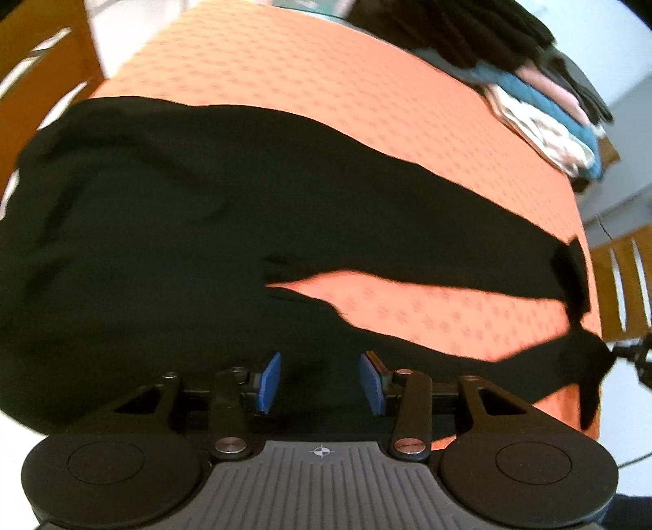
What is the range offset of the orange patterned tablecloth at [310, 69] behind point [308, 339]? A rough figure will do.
around 0.11m
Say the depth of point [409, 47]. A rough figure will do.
around 0.40m
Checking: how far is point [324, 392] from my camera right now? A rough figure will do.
around 0.18m
